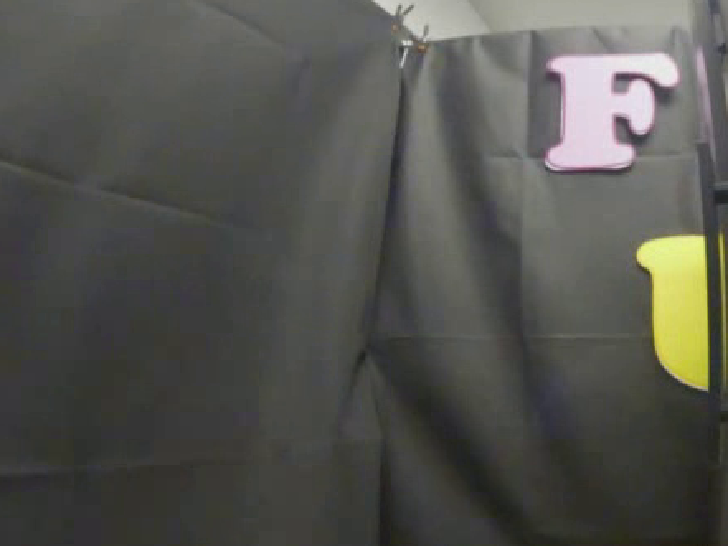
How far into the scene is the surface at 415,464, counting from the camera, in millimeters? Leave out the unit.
1008
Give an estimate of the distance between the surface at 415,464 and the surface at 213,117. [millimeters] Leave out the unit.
826
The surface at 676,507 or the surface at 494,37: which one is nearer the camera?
surface at 676,507
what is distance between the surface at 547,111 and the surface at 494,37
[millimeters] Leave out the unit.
319
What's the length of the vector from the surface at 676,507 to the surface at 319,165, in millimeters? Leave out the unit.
1016
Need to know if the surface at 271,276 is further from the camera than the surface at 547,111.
no
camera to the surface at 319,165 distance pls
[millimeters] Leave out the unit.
1048
